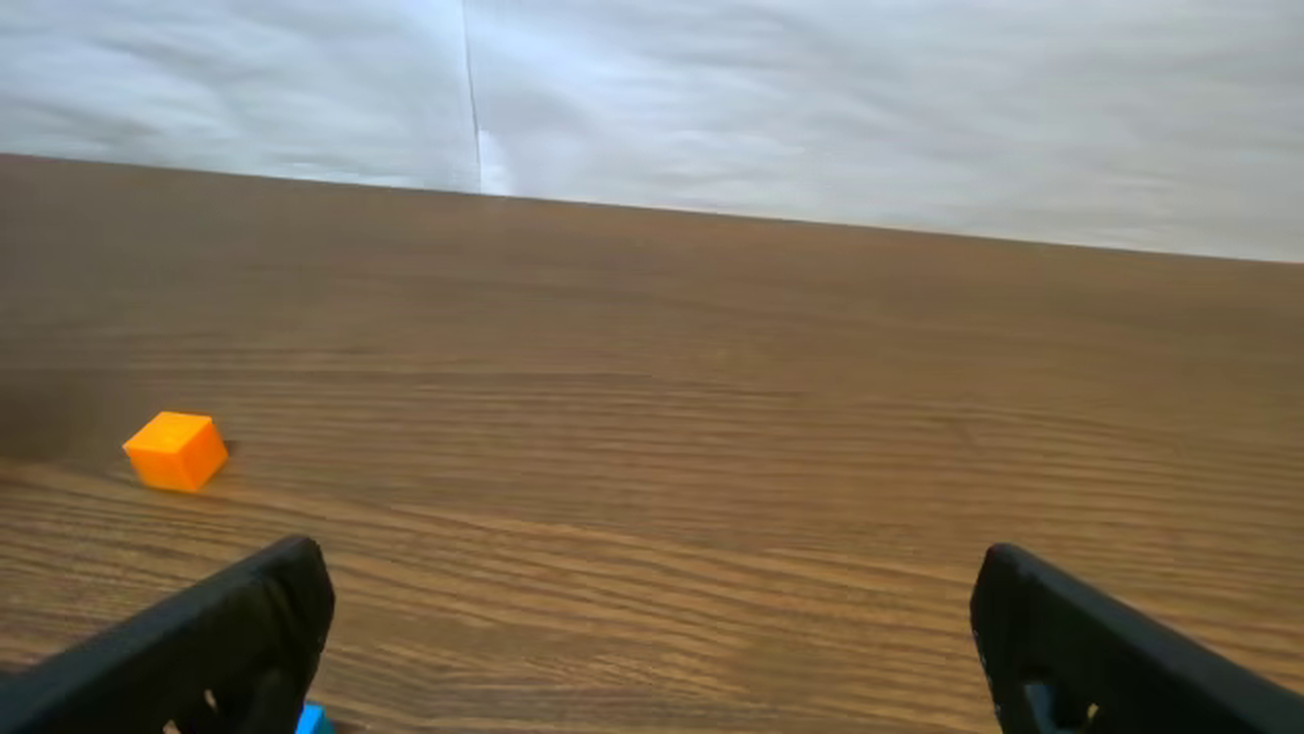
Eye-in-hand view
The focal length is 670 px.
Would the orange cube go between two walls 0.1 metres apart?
Yes.
